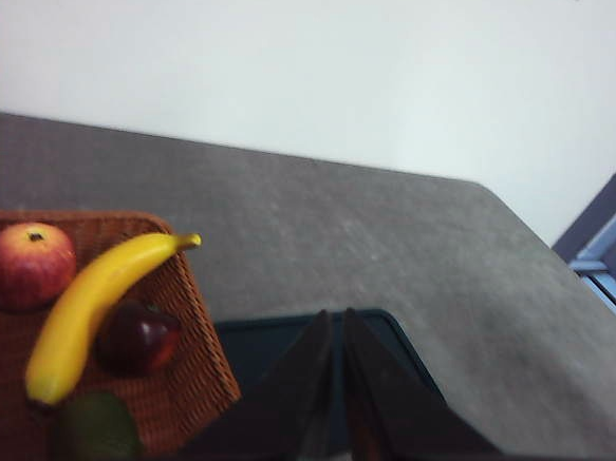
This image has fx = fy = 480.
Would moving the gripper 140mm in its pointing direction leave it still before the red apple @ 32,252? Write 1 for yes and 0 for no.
1
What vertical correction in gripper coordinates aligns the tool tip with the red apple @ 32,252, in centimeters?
down 10.3
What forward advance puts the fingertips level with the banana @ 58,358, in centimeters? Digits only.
20.5
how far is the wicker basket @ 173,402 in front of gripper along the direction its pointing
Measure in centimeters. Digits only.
23.1
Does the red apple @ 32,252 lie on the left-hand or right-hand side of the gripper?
left
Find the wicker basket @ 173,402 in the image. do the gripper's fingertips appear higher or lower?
higher
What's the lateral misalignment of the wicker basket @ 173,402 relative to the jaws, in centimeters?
left 14.4
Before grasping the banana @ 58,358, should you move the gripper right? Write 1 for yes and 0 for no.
0
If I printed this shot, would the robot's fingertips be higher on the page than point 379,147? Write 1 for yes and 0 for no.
0
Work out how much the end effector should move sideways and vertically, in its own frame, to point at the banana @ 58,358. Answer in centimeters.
left 21.8 and down 17.0
